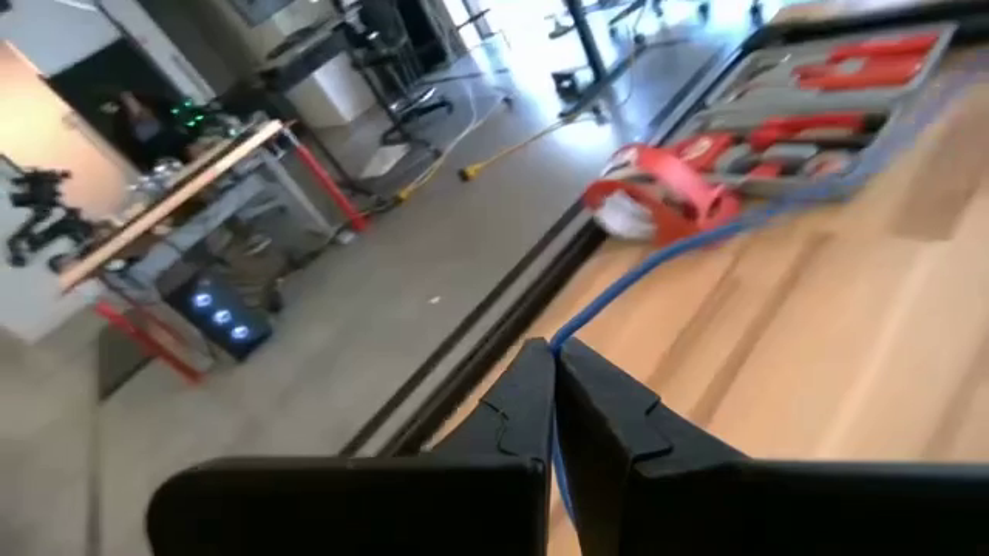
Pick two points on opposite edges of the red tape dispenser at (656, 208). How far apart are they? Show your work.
Actual size ≈ 8.6 cm
Opposite edges: (637, 238), (686, 165)
Size in pixels = sqrt((686 - 637)^2 + (238 - 165)^2) = 88 px
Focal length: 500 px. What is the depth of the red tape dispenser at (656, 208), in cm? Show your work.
Distance = focal length * actual size / size in pixels = 500 * 8.6 / 88 = 48.9 cm
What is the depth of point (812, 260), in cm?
39.9
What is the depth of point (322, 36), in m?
3.197
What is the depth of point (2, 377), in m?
3.891
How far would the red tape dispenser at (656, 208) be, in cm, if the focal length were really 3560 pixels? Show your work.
Distance = focal length * actual size / size in pixels = 3560 * 8.6 / 88 = 347.9 cm
